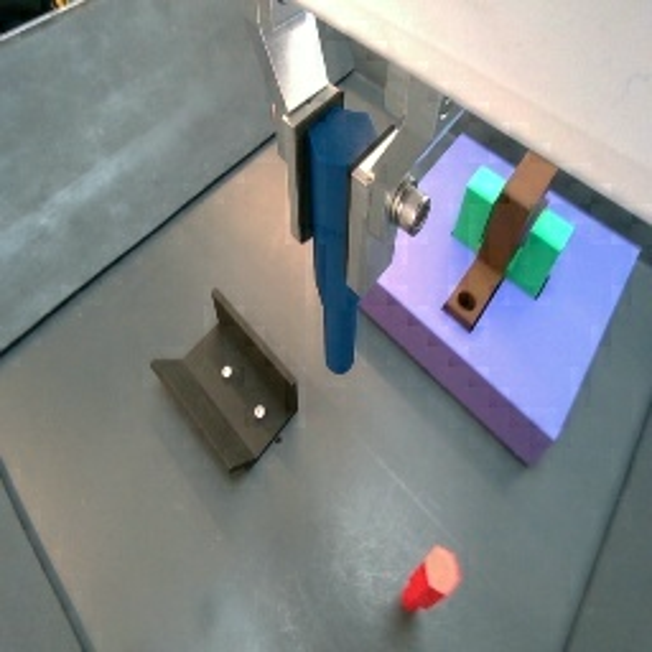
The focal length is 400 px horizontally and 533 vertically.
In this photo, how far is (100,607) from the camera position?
1.089ft

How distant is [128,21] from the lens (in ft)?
1.614

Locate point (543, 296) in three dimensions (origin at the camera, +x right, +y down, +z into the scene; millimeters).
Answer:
(234, -23, 411)

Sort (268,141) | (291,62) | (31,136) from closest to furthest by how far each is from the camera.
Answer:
(291,62) < (31,136) < (268,141)

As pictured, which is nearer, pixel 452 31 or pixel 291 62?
pixel 452 31

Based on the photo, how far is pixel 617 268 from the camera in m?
0.428

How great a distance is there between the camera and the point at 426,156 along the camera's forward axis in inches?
23.11

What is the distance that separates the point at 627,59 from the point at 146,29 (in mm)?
578

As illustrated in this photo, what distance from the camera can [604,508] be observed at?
372 mm

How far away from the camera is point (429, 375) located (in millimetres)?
431

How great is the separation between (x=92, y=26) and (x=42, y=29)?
0.053 m

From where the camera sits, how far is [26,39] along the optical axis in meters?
0.435

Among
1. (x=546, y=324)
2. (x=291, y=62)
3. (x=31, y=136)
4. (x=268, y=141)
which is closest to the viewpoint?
(x=291, y=62)

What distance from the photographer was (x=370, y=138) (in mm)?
122

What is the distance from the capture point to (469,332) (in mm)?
390

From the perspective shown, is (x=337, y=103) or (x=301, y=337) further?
(x=301, y=337)

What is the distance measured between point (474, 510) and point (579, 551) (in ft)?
0.305

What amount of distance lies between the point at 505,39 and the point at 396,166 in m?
0.045

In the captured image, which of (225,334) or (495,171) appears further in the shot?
(495,171)

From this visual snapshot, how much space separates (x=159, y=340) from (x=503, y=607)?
393 millimetres

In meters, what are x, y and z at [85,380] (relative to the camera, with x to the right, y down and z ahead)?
(-0.250, 0.044, 0.423)

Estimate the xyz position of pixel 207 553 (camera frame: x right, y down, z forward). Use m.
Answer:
(-0.099, 0.152, 0.351)

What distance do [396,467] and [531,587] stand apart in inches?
5.35
